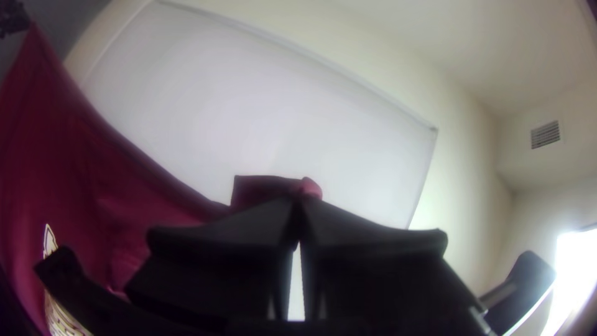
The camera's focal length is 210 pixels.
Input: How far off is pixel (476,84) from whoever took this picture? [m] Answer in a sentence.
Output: Along the camera's viewing axis, pixel (476,84) is 0.978 m out.
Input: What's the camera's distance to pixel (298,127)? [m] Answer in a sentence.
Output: The depth of pixel (298,127) is 0.816 m.
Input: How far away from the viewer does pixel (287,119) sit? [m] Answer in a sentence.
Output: Pixel (287,119) sits 0.817 m from the camera.
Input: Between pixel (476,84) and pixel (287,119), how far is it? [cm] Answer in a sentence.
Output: Between pixel (287,119) and pixel (476,84), the distance is 122.5 cm.
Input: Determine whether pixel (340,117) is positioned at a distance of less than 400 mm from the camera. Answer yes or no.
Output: no
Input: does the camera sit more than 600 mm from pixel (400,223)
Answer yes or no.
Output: yes
